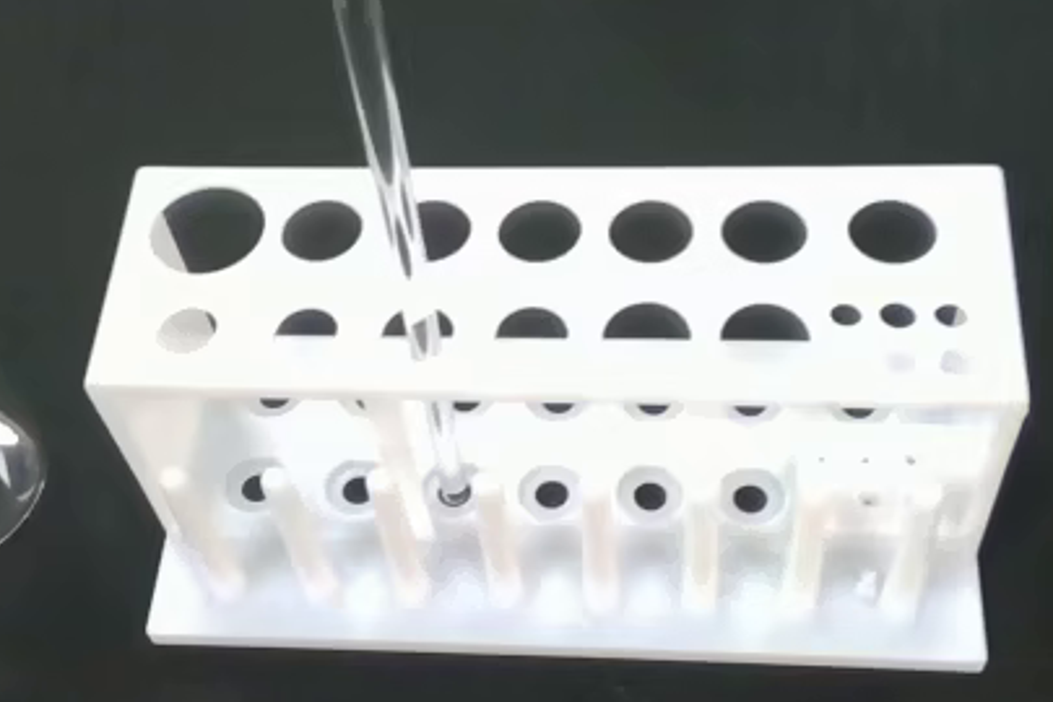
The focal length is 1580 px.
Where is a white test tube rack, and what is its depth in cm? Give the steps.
Location: (739, 388)
Endpoints: (105, 418), (1023, 418)
Span in the image = 1023 − 105 = 918 px
Actual span ≈ 22.5 cm
Distance from the camera = focal length × actual span ÷ span in the image = 1580 × 22.5 ÷ 918 = 38.7 cm
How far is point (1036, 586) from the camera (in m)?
0.437
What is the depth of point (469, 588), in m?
0.440
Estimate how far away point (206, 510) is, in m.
0.416
